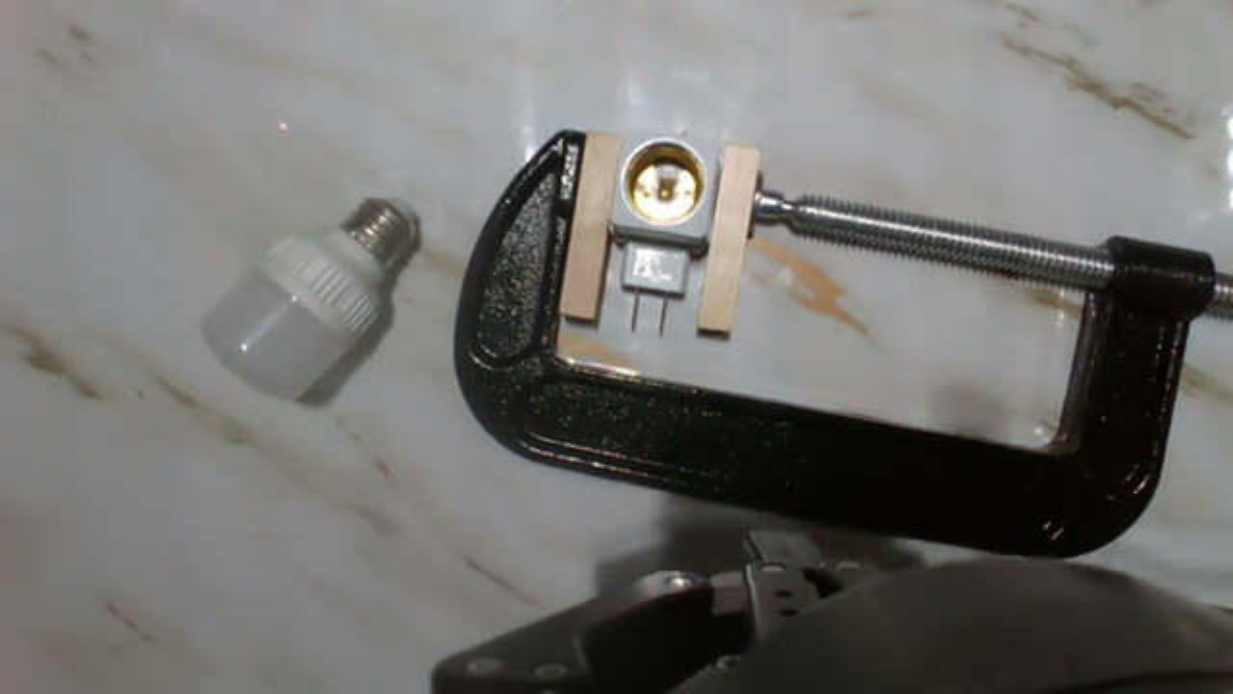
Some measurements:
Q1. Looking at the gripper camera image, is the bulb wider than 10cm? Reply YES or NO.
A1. NO

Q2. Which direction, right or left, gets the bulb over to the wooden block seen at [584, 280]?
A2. right

